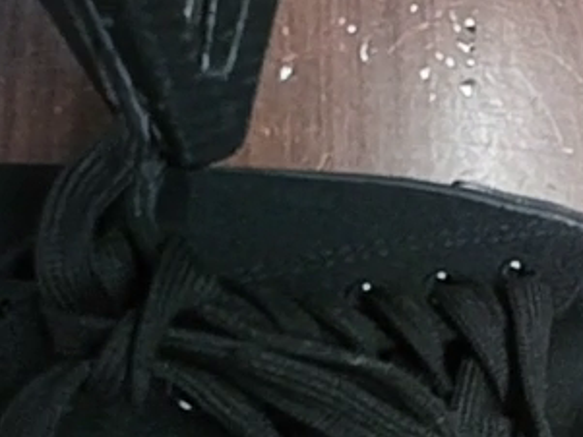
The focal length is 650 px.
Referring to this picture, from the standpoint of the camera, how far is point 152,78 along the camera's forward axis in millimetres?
97

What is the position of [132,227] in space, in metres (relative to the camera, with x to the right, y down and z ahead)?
(-0.025, 0.001, 0.102)

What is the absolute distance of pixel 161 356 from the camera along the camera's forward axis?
0.325 feet

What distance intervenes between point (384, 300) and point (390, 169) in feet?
0.20

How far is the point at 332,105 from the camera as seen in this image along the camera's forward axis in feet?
0.60

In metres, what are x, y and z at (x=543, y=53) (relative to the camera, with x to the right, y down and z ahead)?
(0.079, -0.053, 0.191)

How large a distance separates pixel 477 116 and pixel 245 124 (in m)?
0.09

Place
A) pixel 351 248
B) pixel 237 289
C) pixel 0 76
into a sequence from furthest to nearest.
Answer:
pixel 0 76, pixel 351 248, pixel 237 289

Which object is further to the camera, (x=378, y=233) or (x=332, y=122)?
(x=332, y=122)

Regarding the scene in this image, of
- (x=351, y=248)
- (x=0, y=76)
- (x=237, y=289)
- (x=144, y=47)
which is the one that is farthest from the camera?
(x=0, y=76)

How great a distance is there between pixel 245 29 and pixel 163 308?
48mm

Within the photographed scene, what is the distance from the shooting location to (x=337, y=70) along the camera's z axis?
0.606 feet

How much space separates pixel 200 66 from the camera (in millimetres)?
104

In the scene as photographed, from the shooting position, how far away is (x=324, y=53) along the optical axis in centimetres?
18.6

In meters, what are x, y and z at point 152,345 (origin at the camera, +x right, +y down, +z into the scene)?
(-0.021, 0.019, 0.096)

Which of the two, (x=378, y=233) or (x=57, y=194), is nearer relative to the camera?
(x=57, y=194)

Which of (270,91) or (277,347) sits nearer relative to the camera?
(277,347)

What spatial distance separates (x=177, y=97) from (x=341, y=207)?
0.05 meters

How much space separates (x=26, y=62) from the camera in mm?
181

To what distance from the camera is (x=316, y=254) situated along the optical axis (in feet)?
0.44

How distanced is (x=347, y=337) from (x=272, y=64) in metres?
0.10

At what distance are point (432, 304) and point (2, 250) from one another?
0.283 ft

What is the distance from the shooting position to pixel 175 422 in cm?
10.7
